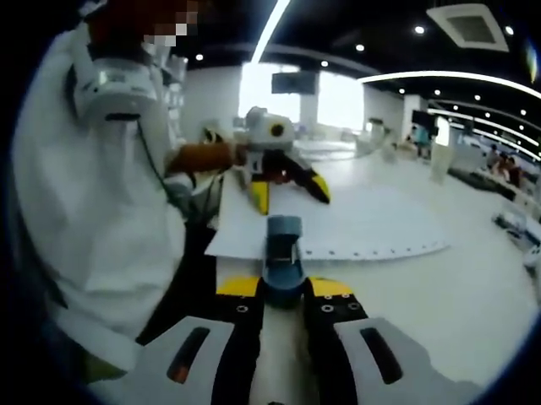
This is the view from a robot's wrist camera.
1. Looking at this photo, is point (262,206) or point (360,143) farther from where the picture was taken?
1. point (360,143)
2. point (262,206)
1
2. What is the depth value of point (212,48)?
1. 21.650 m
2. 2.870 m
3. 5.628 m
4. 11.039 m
2
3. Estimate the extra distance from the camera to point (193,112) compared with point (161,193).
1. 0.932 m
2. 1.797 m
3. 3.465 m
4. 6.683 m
3
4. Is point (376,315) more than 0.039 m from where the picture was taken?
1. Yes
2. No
1
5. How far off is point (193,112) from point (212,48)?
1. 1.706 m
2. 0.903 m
1
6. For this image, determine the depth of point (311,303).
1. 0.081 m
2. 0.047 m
1
